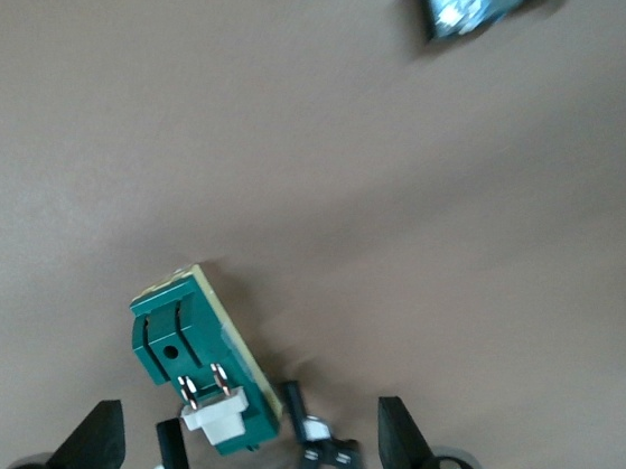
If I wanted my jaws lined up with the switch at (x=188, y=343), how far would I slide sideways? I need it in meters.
0.04m left
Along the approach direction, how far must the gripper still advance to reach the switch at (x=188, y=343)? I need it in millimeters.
About 77mm
